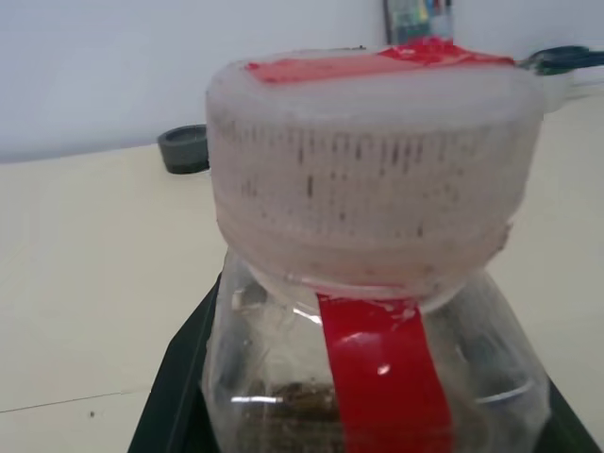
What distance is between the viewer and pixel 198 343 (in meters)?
0.073

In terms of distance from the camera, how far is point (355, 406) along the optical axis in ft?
0.302

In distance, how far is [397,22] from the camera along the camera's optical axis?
18.15 inches

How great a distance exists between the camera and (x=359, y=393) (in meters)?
0.098

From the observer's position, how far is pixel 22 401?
204 mm

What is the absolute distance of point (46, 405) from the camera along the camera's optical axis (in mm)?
201

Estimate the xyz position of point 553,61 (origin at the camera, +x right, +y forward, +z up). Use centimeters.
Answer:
(33.9, 50.4, 22.7)

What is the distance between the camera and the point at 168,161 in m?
0.439

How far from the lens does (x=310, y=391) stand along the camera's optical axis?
0.097 metres

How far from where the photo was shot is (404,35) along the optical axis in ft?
1.504
